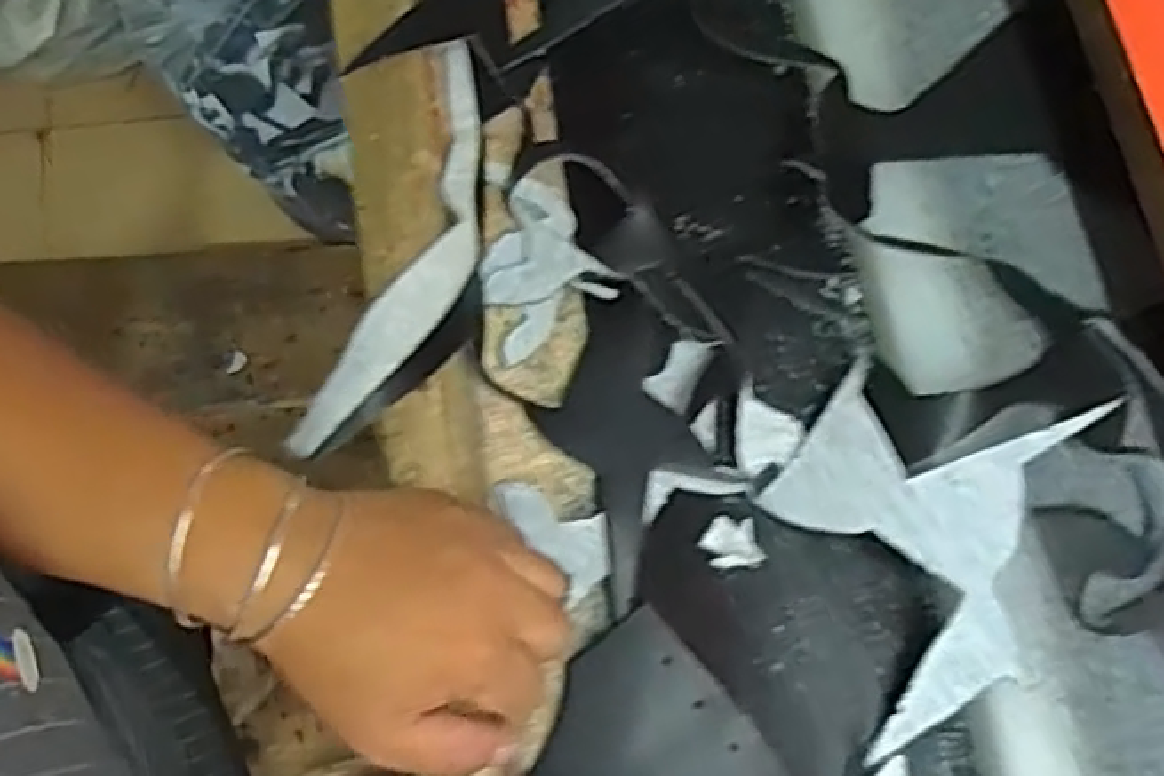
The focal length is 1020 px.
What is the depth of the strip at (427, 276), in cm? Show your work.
Edge pixels: (470, 51), (309, 460)
True size ≈ 19.8 cm
Apparent size = √((470 − 309)² + (460 − 51)²) = 440 px
Depth = focal length × true size / apparent size = 1020 × 19.8 / 440 = 45.9 cm
